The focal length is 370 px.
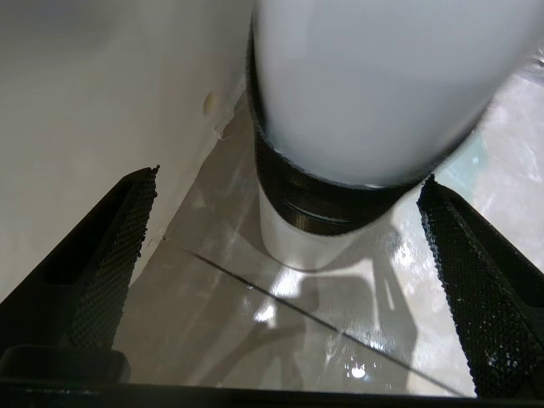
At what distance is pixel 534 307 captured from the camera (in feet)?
0.255

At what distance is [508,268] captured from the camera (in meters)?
0.088

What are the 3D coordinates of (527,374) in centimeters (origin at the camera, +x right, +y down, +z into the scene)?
(4.9, 3.3, 7.2)

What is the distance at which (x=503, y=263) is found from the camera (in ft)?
0.293

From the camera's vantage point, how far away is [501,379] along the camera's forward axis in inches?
3.10

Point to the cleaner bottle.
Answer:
[364, 85]

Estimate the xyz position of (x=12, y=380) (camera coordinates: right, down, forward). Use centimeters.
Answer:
(-3.9, 2.7, 5.2)

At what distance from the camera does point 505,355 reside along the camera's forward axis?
0.256 feet

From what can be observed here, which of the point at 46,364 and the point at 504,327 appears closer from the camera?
the point at 46,364

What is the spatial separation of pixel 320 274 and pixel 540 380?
187 millimetres

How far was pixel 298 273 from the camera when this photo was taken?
0.838ft

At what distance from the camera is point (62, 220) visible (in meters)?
0.187

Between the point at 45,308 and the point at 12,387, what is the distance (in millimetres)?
21

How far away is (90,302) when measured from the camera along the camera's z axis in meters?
0.075

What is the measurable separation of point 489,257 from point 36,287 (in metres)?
0.103
